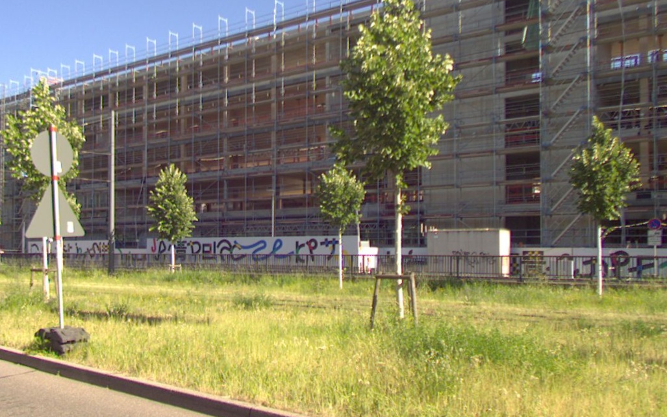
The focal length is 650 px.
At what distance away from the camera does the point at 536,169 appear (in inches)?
1999

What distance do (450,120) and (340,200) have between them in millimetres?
17113

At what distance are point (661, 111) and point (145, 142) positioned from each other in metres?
41.8

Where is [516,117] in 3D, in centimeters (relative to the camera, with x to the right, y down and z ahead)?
(1287, -637, 5019)

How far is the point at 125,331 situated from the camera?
10.1 meters

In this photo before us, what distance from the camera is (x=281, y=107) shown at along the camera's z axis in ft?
179

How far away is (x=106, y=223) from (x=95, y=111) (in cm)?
1864

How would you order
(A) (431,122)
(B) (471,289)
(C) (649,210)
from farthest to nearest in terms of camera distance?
(C) (649,210)
(B) (471,289)
(A) (431,122)

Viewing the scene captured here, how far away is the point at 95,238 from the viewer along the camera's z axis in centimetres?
6713

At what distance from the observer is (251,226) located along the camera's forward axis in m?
56.7

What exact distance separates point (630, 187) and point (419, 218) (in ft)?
78.5

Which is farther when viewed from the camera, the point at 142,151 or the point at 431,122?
the point at 142,151

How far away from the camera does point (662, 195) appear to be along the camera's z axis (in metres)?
41.7

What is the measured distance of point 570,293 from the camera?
23691 millimetres

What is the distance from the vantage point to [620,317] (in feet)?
52.9

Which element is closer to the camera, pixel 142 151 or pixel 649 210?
pixel 649 210

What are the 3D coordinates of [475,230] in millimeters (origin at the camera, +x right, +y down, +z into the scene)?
(8192, 1290, 40775)

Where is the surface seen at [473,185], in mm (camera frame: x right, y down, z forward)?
(8980, -1463, 45409)

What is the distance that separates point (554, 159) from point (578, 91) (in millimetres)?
4326

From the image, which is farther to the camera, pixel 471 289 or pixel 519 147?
pixel 519 147

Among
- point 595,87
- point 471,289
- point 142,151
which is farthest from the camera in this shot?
point 142,151

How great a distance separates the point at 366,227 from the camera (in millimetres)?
50990

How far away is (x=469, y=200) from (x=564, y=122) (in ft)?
24.7
